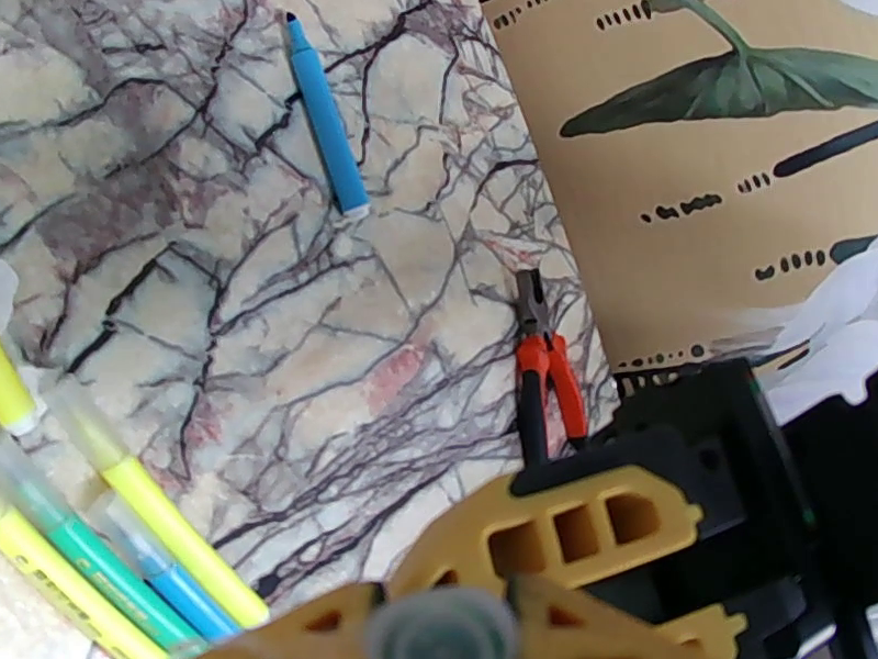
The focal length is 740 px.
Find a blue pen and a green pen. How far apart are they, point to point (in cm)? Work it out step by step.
Blue pen: at (330, 137), depth ≈ 39.4 cm
Green pen: at (8, 466), depth ≈ 20.5 cm
Gap in the image plane ≈ 15.8 cm
Depth gap = 39.4 - 20.5 = 18.9 cm
Distance = √(gap in the image plane² + depth gap²) = √(15.8² + 18.9²) = 24.6 cm
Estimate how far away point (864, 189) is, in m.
0.593
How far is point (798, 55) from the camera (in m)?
0.586
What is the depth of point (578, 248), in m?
0.736
